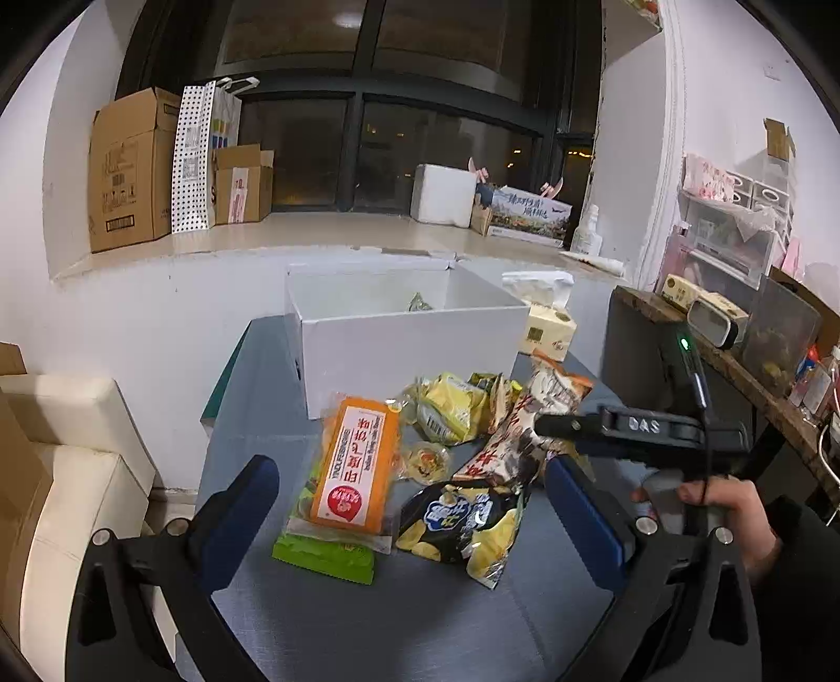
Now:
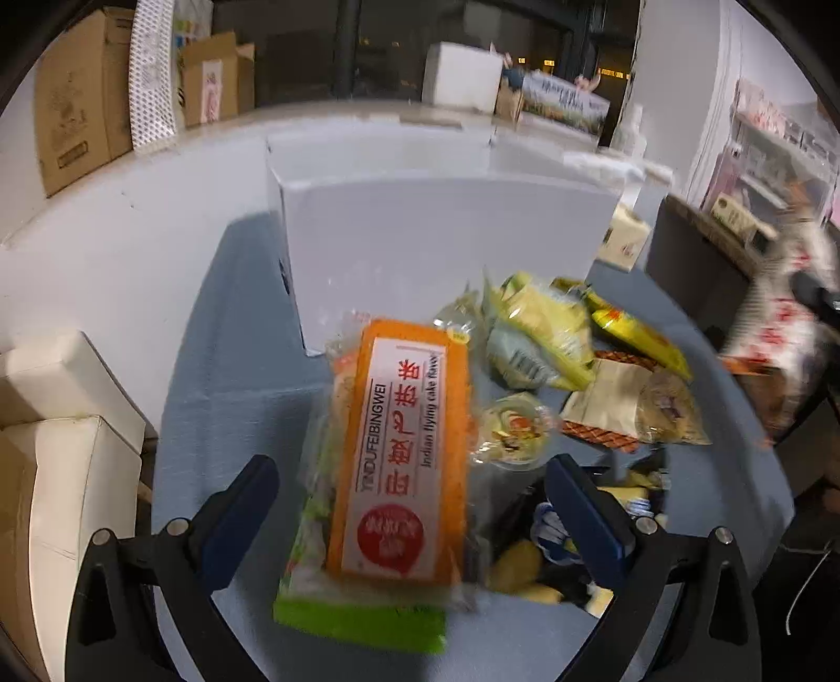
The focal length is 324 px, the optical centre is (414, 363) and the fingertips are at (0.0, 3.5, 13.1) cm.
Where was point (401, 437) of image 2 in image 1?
[355, 455]
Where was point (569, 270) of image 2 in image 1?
[489, 367]
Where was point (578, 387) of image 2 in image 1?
[462, 440]
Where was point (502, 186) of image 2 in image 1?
[444, 316]
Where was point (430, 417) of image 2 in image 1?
[372, 447]
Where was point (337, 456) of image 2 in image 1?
[321, 464]
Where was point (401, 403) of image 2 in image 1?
[357, 439]
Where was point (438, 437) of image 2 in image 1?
[375, 457]
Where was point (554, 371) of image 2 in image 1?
[448, 429]
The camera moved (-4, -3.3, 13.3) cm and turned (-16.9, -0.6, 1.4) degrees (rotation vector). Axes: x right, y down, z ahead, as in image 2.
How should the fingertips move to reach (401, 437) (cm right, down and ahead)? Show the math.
In image 1: (355, 455)
Lens distortion: small
Without the rotation = (355, 455) rotated by (16.9, 0.6, -1.4) degrees = (362, 358)
Disparity in y = 358 - 437 = -79 px
Pixels from centre = 358 - 363 = -5 px
Depth = (focal length × move down - pixels from centre × move ahead) / disparity = (324 × (-3.3) - (-5) × 13.3) / (-79) = (-1069.2 - (-66.5)) / (-79) = -1002.7 / (-79) = 12.7 cm
Right of the camera = (x - centre x) × depth / focal length = (401 - 414) × 12.7 / 324 = -0.5 cm
Down from the camera = (y - centre y) × depth / focal length = (437 - 363) × 12.7 / 324 = 2.9 cm
Offset = (right, down, depth) - fingertips = (-0.5, 2.9, 12.7) - (0.0, 3.5, 13.1) = (-0.5, -0.6, -0.4) cm
Is that point where the fingertips would close? yes
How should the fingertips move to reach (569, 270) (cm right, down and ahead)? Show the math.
In image 1: (489, 367)
Lens distortion: too large to triangulate
Depth by eye ≈ 27.3 cm
Right of the camera ≈ 14.8 cm
Down from the camera ≈ -8.9 cm
Offset = (right, down, depth) - fingertips = (14.8, -8.9, 27.3) - (0.0, 3.5, 13.1) = (14.8, -12.4, 14.2) cm
Is that point where the fingertips would close? no
